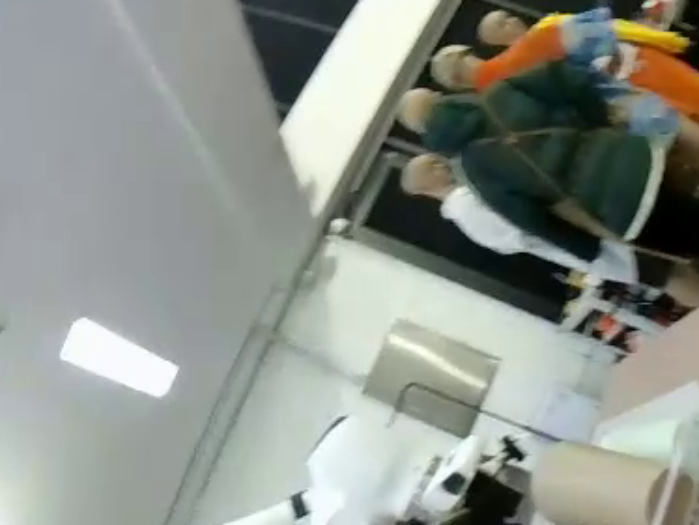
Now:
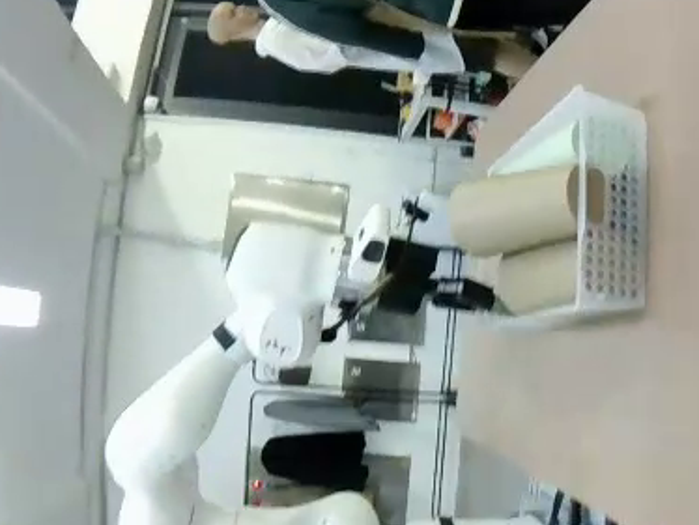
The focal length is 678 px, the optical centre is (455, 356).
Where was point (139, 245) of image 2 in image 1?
[288, 356]
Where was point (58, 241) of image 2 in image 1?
[209, 326]
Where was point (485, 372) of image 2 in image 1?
out of view
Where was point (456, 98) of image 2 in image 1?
[623, 306]
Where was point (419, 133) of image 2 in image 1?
[579, 330]
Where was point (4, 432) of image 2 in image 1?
[96, 480]
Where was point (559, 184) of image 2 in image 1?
[645, 482]
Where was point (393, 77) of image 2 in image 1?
[566, 271]
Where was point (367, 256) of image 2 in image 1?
[446, 486]
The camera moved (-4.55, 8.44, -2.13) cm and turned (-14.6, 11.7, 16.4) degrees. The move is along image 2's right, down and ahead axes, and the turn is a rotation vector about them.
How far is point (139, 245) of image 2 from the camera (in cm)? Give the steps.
In image 1: (288, 356)
Lens distortion: too large to triangulate
Estimated depth ≈ 407.1 cm
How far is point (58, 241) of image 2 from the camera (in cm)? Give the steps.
In image 1: (209, 326)
Lens distortion: too large to triangulate
Estimated depth ≈ 312.5 cm
